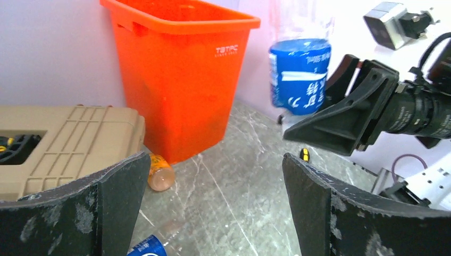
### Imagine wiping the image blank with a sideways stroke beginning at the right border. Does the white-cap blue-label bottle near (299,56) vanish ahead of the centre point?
Yes.

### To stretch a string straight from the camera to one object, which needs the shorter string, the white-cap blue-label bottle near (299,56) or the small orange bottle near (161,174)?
The white-cap blue-label bottle.

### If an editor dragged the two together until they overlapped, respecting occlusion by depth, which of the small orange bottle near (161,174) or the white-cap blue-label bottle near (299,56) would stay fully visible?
The white-cap blue-label bottle.

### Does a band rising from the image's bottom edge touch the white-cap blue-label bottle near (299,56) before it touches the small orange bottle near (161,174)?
No.

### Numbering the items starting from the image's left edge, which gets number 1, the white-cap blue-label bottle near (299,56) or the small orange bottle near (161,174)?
The small orange bottle.

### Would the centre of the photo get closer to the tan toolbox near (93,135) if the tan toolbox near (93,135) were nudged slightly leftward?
No.

